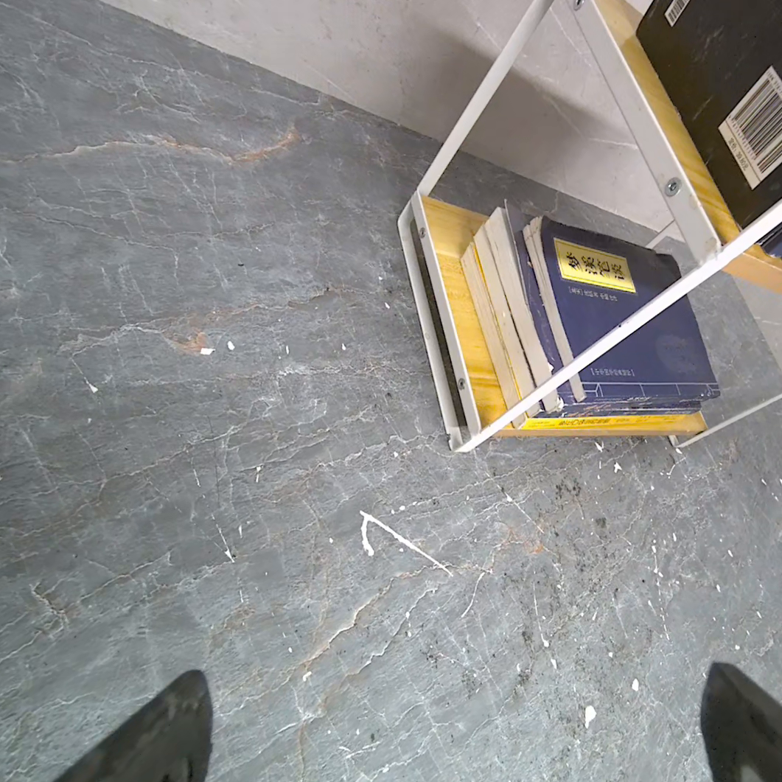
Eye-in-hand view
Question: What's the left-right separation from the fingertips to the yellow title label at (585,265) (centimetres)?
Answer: 9.4 cm right

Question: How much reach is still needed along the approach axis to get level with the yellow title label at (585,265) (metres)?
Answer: 0.314 m

